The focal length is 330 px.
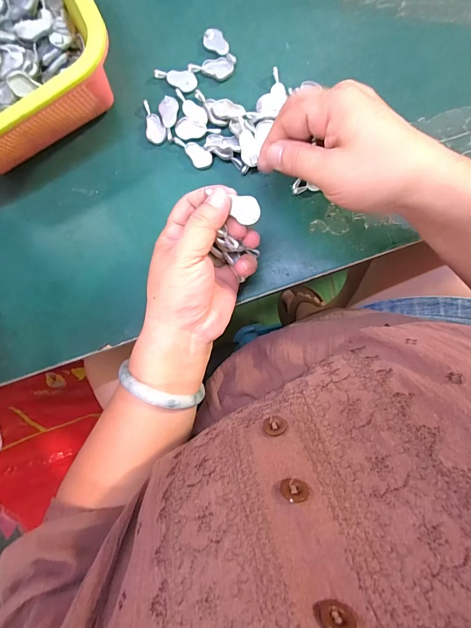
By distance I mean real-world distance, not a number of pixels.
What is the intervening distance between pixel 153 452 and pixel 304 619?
15.6 centimetres

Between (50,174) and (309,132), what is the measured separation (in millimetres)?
260

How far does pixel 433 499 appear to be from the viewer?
5.27 inches

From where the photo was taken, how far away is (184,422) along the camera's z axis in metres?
0.264

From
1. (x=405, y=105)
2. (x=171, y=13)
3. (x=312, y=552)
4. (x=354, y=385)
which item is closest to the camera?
(x=312, y=552)

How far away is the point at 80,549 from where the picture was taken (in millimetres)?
217

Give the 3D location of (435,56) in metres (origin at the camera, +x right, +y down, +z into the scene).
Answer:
(0.171, -0.219, 0.284)

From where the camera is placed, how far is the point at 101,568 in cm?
18.1

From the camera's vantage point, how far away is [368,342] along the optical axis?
0.212 m

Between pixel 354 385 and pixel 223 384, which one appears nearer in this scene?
pixel 354 385

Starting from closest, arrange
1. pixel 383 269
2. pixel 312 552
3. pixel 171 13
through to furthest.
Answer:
pixel 312 552, pixel 171 13, pixel 383 269

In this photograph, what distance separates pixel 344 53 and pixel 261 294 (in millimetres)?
225

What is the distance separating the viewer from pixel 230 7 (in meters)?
0.309

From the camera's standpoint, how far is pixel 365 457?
15.6 cm

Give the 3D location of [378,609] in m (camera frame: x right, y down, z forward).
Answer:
(0.051, 0.105, 0.119)

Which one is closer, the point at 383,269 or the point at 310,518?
the point at 310,518

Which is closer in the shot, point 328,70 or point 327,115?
point 327,115

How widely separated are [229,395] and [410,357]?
5.95 inches

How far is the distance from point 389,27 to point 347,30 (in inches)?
1.39

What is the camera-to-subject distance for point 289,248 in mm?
297

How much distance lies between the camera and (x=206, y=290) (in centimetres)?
22.9

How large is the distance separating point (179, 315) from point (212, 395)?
0.100 metres

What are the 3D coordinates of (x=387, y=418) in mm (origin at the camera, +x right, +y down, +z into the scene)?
(73, 50, 161)
